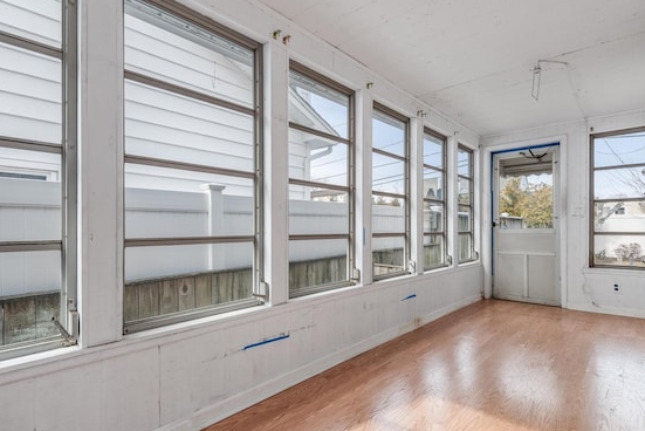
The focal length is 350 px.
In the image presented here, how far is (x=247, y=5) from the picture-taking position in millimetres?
2431

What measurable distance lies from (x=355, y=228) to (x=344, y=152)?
74 cm

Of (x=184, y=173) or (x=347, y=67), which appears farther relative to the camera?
(x=347, y=67)

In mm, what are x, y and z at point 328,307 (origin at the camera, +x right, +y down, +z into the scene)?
(49, 783, 2974)

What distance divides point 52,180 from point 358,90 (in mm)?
2636

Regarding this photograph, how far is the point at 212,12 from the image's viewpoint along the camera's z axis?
2.25 meters

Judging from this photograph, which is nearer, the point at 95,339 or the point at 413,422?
the point at 95,339

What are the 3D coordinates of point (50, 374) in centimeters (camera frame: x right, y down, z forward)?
(-121, 71, 155)

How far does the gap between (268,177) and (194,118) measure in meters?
0.61

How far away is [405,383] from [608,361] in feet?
6.50

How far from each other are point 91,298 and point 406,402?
80.2 inches

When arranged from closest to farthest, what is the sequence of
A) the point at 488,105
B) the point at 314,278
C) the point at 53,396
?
the point at 53,396
the point at 314,278
the point at 488,105

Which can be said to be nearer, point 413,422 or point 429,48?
point 413,422

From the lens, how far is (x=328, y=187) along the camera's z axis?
10.4ft

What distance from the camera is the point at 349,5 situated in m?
2.55

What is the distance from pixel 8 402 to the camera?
1.45 m

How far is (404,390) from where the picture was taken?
8.41 ft

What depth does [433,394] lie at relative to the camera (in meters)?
2.51

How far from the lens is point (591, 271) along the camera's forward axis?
5.02 meters

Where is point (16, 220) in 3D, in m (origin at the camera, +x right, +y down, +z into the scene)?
(-1.39, 0.03, 1.60)

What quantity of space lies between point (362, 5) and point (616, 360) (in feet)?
12.2

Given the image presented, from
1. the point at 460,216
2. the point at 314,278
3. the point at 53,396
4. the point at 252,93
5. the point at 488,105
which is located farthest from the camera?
the point at 460,216

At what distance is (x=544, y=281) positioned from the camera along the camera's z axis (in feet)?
18.0
